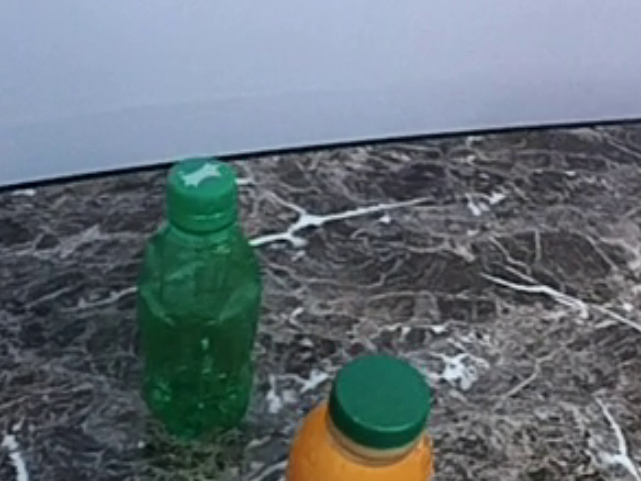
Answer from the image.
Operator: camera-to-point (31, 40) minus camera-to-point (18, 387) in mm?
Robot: roughly 106 mm
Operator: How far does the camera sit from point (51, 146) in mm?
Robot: roughly 575 mm
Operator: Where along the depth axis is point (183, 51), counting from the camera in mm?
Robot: roughly 565 mm
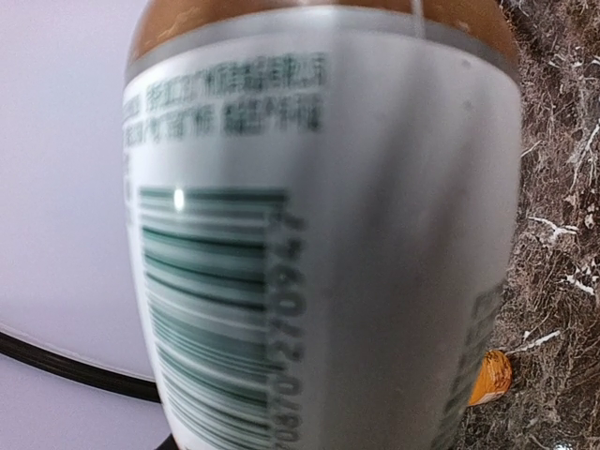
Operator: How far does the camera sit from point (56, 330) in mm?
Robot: roughly 465 mm
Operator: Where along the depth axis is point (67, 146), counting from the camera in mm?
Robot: roughly 426 mm
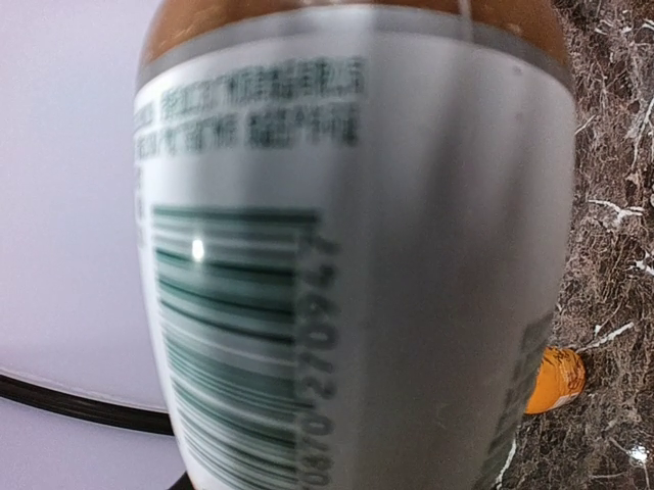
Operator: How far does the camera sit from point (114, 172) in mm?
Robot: roughly 447 mm
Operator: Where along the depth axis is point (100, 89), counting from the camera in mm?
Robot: roughly 413 mm
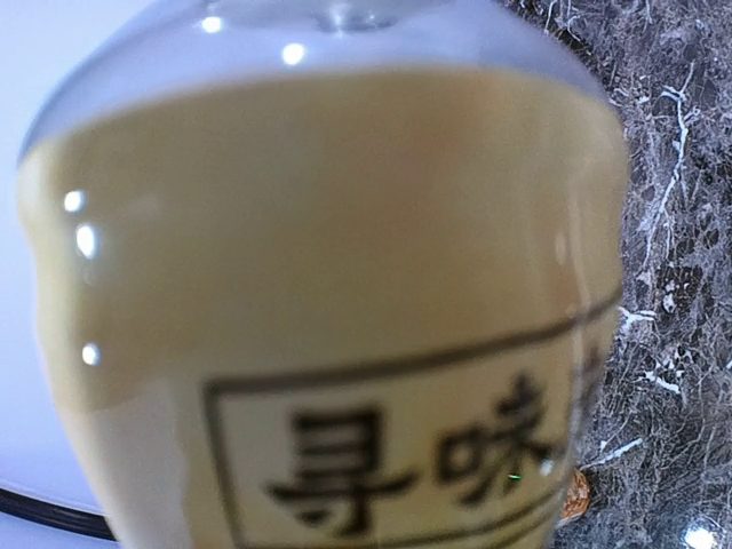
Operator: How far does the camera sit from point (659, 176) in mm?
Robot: roughly 298 mm
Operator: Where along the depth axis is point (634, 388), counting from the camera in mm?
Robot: roughly 284 mm
